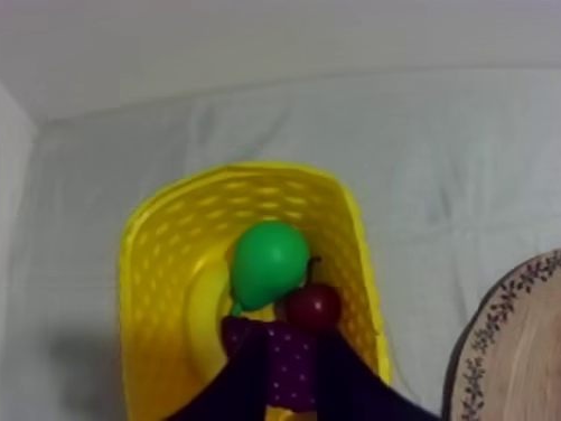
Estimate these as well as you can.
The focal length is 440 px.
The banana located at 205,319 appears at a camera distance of 39.0 centimetres.
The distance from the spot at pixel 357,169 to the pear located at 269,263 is 16.2 centimetres.
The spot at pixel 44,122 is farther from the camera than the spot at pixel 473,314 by 15.6 centimetres.
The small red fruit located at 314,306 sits 36.1 centimetres from the camera.
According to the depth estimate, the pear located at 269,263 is 37.0 centimetres from the camera.
